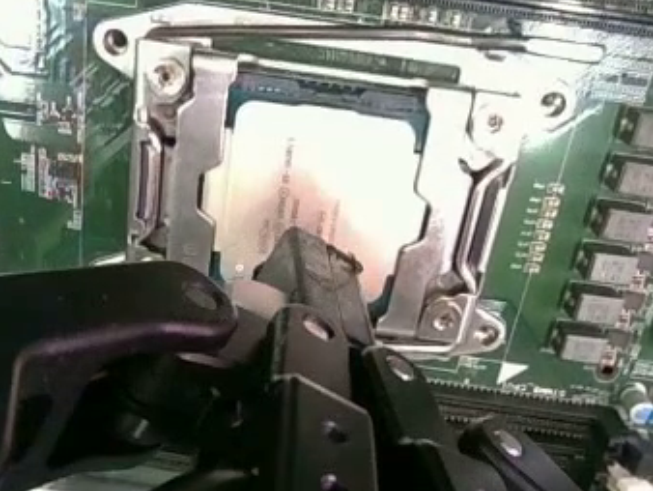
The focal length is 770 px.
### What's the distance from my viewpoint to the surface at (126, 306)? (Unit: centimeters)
Maybe 9.8 centimeters.

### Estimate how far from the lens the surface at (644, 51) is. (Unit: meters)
0.170 meters or so.

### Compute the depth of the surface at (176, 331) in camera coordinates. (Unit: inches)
About 3.9 inches from the camera.

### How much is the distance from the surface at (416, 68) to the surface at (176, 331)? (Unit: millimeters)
It comes to 92 millimeters.

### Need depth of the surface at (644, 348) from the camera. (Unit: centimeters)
Close to 19.5 centimeters.

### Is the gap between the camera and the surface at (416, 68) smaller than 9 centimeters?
no

